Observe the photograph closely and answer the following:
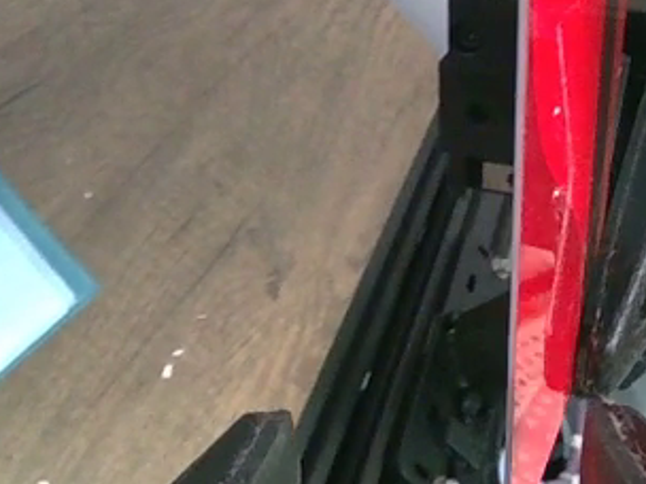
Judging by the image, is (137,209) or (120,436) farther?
(137,209)

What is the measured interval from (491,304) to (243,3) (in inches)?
9.51

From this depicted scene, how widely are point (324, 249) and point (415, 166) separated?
0.13 metres

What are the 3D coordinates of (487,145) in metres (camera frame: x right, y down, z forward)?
(0.044, -0.026, 0.218)

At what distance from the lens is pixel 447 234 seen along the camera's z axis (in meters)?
0.56

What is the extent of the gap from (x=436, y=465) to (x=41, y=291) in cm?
22.4

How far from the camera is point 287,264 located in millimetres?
455

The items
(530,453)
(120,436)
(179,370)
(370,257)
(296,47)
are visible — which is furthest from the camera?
(296,47)

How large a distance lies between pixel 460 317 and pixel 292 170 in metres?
0.13

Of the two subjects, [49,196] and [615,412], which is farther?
[49,196]

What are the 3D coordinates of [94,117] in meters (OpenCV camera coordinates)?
(-0.107, -0.060, 0.407)

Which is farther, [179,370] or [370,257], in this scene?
[370,257]

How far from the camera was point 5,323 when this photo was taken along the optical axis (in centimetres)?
32.3

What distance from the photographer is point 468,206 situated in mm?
584

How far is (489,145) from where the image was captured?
0.713 feet

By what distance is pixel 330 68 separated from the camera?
557 millimetres

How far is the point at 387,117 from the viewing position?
581 mm

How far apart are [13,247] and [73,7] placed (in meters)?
0.15

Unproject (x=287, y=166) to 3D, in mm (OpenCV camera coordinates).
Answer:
(-19, -44, 487)

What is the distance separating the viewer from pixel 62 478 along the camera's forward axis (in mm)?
330

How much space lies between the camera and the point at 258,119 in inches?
19.13

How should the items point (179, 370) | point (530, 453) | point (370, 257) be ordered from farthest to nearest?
point (370, 257) → point (179, 370) → point (530, 453)
